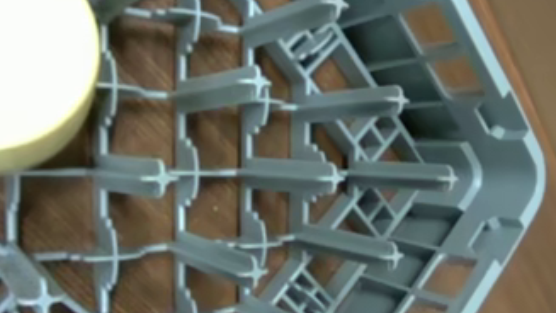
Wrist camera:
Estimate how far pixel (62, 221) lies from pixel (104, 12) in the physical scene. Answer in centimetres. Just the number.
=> 9.5
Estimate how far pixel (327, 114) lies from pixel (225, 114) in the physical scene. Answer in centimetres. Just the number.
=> 5.5
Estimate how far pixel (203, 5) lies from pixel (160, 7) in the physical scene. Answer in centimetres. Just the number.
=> 2.3
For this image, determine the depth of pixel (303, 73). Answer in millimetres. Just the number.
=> 317
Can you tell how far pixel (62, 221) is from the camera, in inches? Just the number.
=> 10.4
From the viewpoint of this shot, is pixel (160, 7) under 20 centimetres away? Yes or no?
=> no
